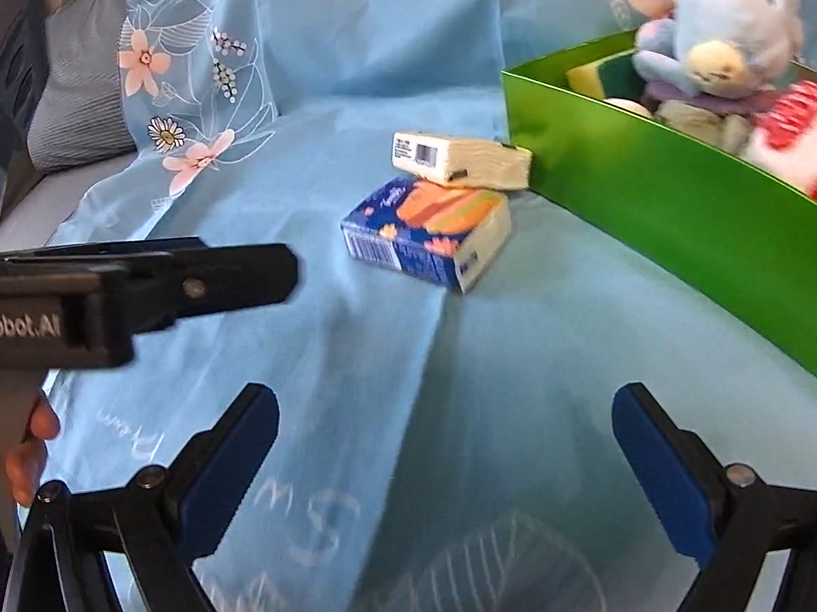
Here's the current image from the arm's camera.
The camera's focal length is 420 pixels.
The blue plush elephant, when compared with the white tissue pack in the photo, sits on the right.
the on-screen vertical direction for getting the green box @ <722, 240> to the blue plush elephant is up
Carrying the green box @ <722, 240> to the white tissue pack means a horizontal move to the left in the frame.
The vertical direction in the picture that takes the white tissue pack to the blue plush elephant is up.
